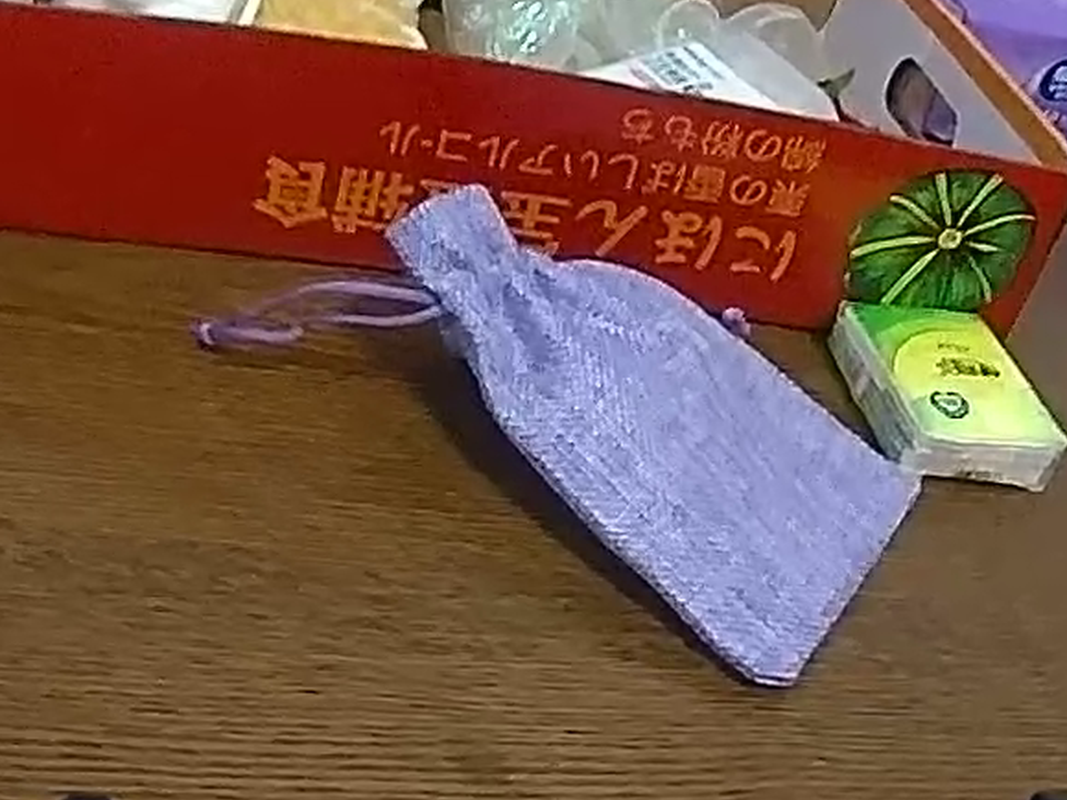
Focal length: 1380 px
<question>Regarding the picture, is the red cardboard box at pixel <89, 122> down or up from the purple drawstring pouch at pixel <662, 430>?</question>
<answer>Up.</answer>
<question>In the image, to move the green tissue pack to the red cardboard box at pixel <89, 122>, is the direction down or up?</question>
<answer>Up.</answer>
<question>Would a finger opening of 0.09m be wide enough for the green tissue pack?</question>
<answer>Yes.</answer>
